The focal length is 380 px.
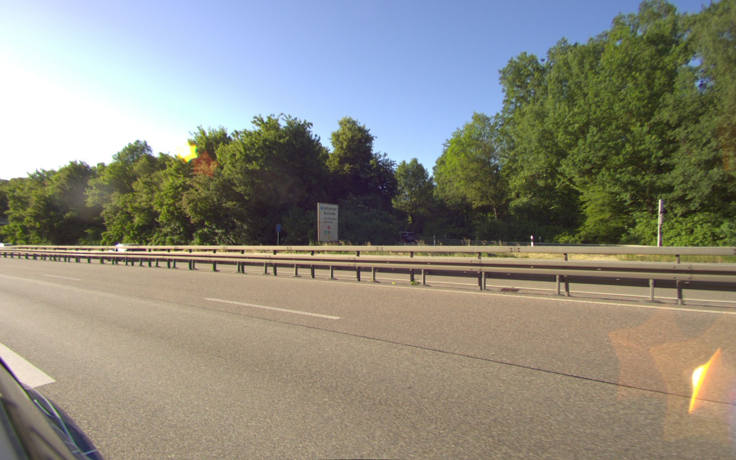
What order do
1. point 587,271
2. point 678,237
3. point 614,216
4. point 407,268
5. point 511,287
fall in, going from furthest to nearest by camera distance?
point 614,216 > point 678,237 > point 511,287 > point 407,268 > point 587,271

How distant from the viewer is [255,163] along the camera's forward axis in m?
38.7

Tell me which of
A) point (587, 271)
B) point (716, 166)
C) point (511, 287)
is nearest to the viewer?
point (587, 271)

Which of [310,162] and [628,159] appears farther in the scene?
[310,162]

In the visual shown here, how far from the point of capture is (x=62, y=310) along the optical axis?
8422 mm

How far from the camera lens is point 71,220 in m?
64.2

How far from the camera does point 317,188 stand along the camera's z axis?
41096mm

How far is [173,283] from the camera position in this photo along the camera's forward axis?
12.9 meters

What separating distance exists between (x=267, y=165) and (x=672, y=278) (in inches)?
1385

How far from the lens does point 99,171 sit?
72292 mm

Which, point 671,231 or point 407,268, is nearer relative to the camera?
point 407,268

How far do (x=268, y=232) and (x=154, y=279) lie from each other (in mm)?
23957

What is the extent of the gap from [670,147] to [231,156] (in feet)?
128

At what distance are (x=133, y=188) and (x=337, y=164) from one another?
33.7 m

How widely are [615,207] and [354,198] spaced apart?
26.2 meters

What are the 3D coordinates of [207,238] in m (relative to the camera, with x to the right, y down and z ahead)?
(-18.04, 1.09, 44.71)

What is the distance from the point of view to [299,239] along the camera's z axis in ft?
118

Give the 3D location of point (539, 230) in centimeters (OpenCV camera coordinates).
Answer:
(1805, 19, 3902)

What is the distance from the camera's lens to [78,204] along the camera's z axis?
6830 cm

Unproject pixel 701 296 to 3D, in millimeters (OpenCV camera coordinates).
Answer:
(8842, 1728, 9966)

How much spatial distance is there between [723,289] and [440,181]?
53926mm

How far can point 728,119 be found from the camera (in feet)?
76.1
